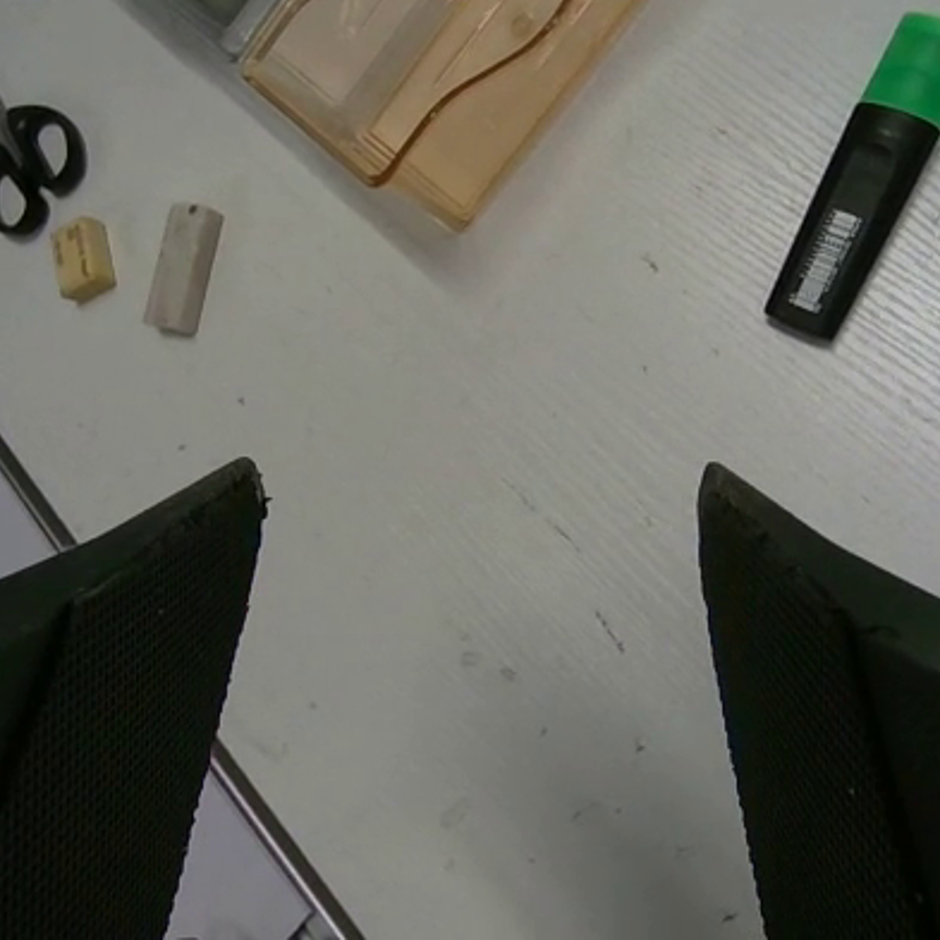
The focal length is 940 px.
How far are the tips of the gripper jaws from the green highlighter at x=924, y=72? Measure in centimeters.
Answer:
I'd put it at 21.8cm.
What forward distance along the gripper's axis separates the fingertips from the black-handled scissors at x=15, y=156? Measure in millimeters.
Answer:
287mm.
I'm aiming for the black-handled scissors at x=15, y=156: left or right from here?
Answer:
Should be left.
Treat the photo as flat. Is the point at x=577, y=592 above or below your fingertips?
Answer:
In the photo, the point at x=577, y=592 is below the fingertips.
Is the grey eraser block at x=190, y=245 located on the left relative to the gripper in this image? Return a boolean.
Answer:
true
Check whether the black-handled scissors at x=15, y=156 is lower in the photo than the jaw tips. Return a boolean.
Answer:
False.
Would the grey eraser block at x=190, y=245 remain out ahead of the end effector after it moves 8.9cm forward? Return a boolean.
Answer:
true
